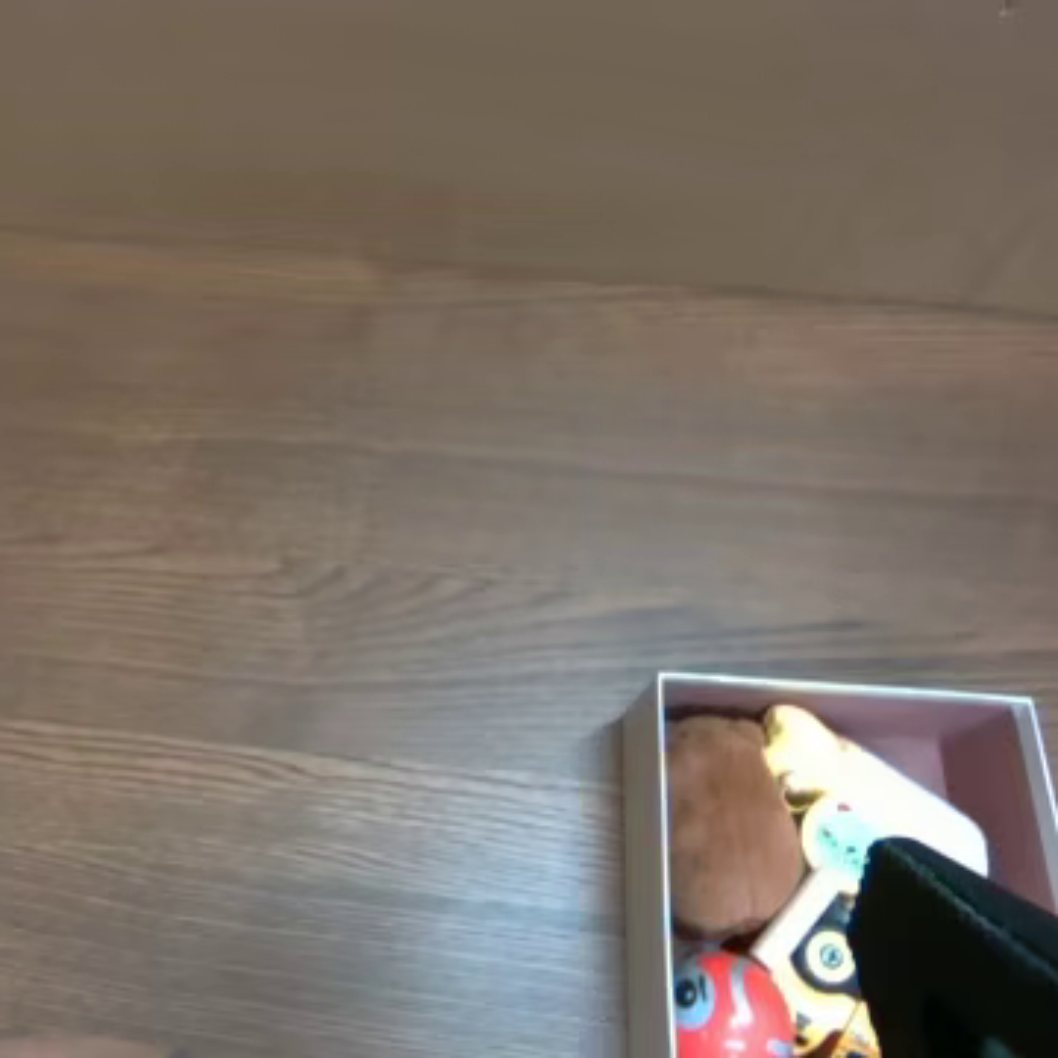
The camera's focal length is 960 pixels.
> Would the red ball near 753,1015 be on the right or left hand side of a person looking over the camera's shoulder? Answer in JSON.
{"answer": "right"}
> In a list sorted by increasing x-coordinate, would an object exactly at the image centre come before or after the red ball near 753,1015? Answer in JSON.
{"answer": "before"}
